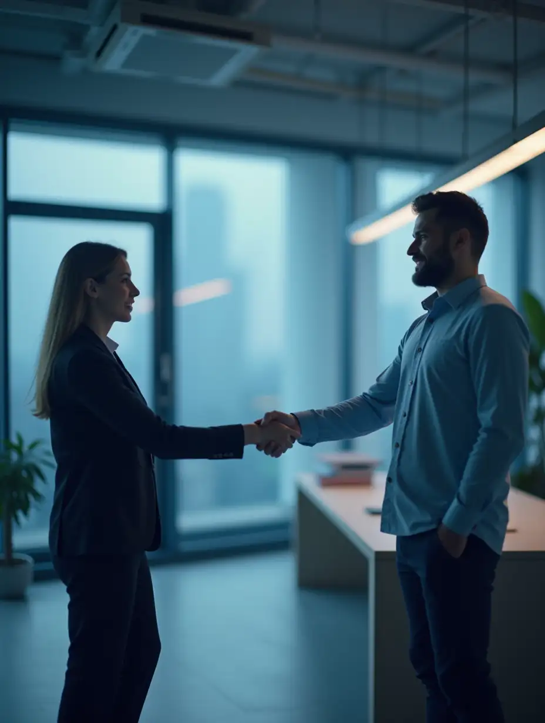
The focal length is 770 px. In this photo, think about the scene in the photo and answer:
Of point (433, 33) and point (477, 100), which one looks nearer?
point (433, 33)

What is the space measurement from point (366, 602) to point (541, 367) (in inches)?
88.5

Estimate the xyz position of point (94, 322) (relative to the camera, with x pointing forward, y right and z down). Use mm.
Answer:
(2039, -469, -103)

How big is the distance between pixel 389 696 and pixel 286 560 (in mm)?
2564

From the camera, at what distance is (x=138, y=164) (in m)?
4.85

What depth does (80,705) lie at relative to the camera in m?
1.84

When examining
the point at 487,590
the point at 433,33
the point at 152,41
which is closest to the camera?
the point at 487,590

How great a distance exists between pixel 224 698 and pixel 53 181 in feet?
10.2

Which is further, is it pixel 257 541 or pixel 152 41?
pixel 257 541

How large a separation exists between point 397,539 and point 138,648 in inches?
29.4

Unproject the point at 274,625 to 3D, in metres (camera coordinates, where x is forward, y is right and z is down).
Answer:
(3.74, 0.01, 1.28)

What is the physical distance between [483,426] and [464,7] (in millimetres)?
2601

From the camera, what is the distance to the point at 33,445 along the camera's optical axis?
4145 mm

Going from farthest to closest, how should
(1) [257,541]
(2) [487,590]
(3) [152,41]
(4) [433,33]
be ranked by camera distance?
(1) [257,541]
(4) [433,33]
(3) [152,41]
(2) [487,590]

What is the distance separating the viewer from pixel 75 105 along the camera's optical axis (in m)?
4.59

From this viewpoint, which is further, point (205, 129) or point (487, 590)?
point (205, 129)

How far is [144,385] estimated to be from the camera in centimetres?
494

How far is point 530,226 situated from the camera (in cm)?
614

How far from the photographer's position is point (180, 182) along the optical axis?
5.00 m

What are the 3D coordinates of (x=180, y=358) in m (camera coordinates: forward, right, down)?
(5.07, -0.60, -0.02)

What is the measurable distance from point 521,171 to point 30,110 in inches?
149

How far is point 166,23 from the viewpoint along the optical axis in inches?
134

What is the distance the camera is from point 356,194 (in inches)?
218
